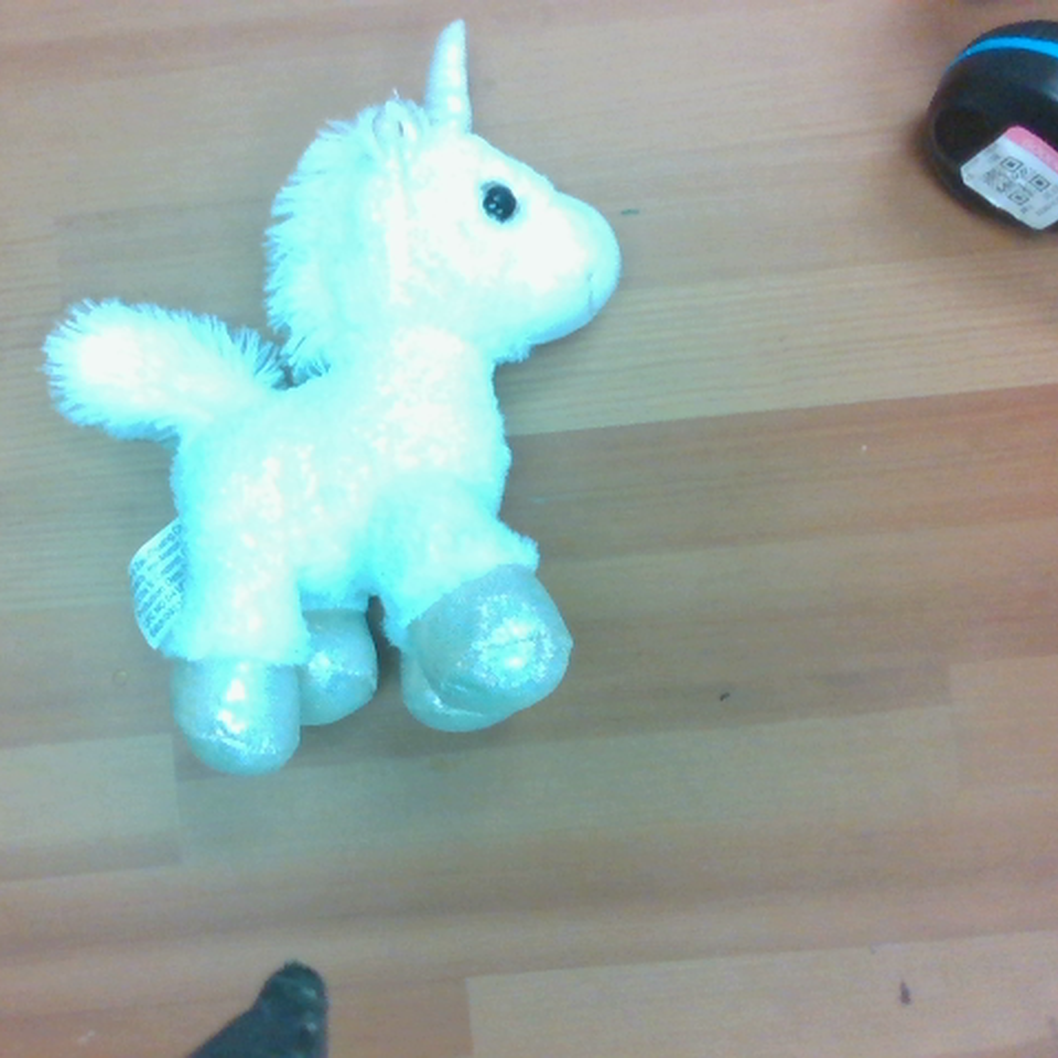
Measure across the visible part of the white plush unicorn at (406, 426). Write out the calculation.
Actual span ≈ 16.1 cm
Opposite edges: (183, 588), (619, 272)
Apparent span = sqrt((619 - 183)^2 + (588 - 272)^2) = 538 px
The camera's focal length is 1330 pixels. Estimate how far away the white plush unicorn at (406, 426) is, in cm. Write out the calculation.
Distance from the camera = focal length * actual span / apparent span = 1330 * 16.1 / 538 = 39.8 cm
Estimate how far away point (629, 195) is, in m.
0.438
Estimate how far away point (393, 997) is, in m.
0.430
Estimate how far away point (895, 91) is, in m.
0.438
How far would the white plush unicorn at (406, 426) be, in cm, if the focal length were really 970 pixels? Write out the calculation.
Distance from the camera = focal length * actual span / apparent span = 970 * 16.1 / 538 = 29.0 cm
